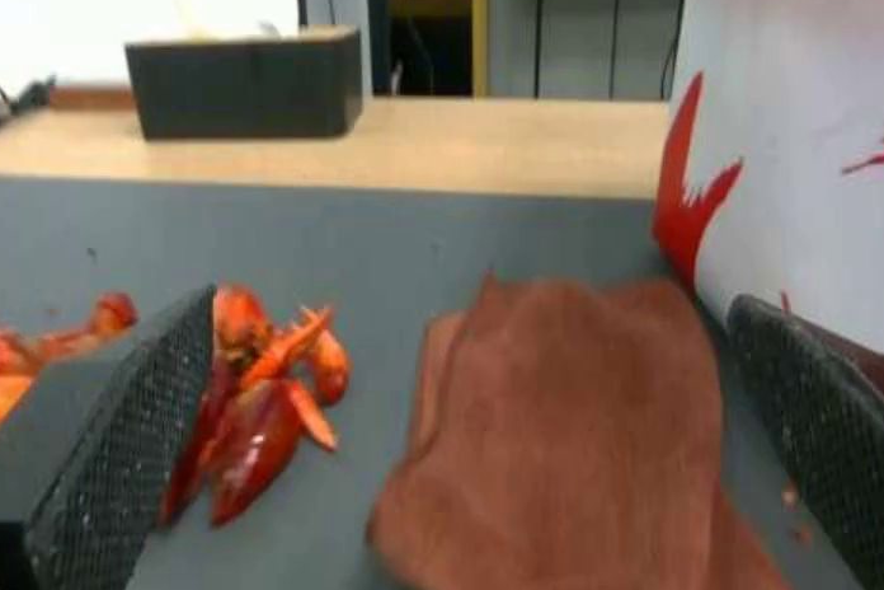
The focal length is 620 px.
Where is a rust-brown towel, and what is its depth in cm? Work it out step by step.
Pixel: (553, 505)
Edges: (394, 573), (720, 448)
Span in pixels = √((720 − 394)² + (573 − 448)²) = 349 px
Actual span ≈ 12.8 cm
Distance from the camera = focal length × actual span ÷ span in pixels = 620 × 12.8 ÷ 349 = 22.7 cm
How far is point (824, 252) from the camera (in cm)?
22.6
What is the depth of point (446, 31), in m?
2.441
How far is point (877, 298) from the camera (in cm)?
20.4
